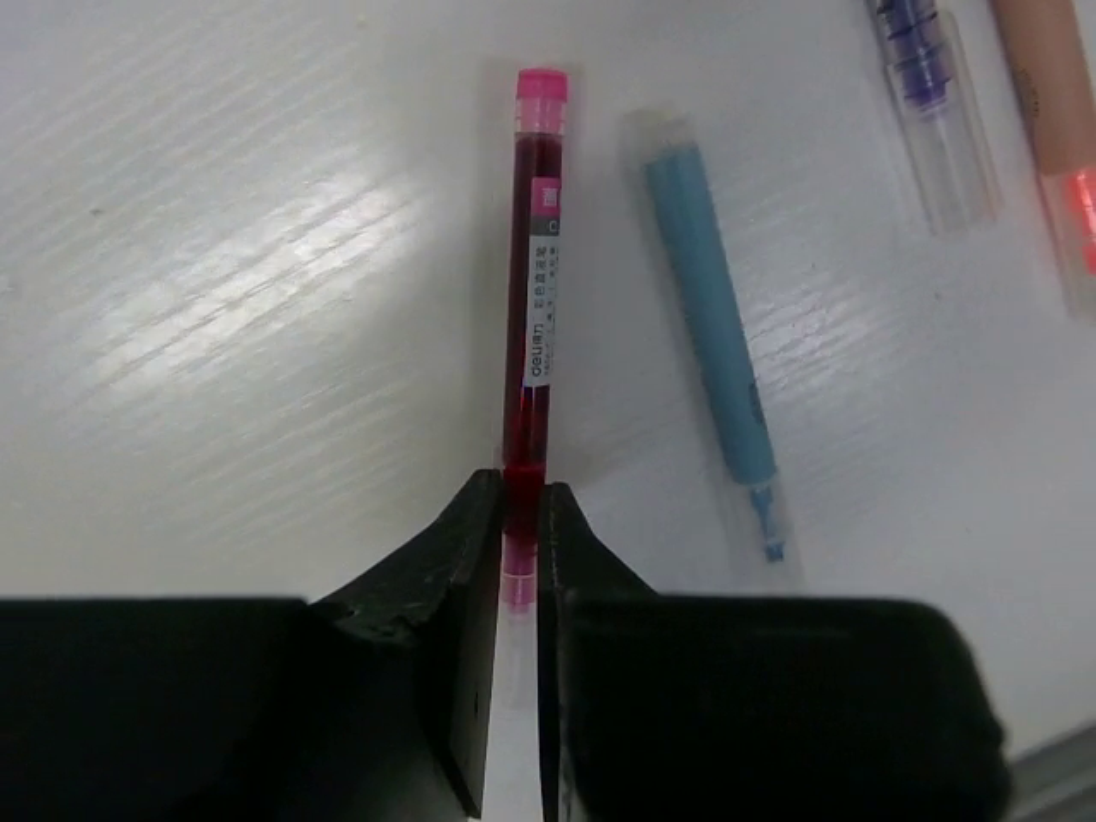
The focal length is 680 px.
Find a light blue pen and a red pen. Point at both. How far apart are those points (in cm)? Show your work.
Light blue pen: at (675, 175), depth: about 13.6 cm
Red pen: at (542, 86), depth: about 12.4 cm
Offset across the image: about 3.0 cm
Depth offset = 13.6 - 12.4 = 1.2 cm
Total distance = sqrt(offset across the image^2 + depth offset^2) = sqrt(3.0^2 + 1.2^2) = 3.2 cm
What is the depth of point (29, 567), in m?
0.15
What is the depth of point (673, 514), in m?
0.17
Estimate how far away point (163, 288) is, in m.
0.14
